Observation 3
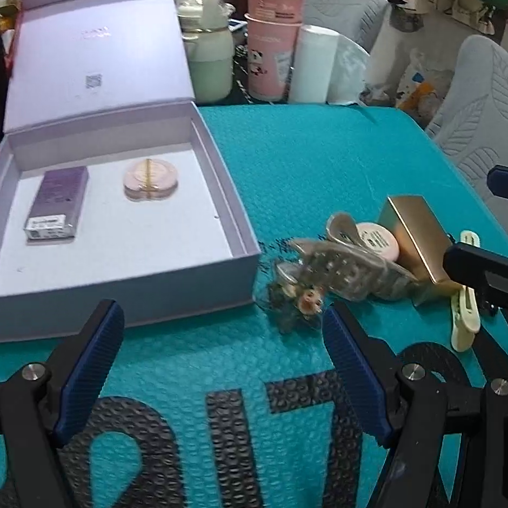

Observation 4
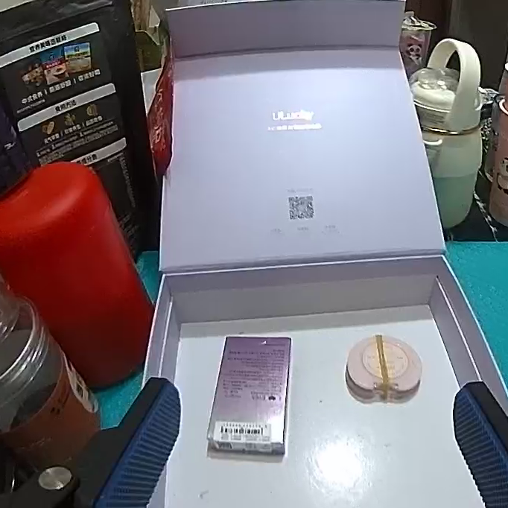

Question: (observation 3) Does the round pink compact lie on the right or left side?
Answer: Left

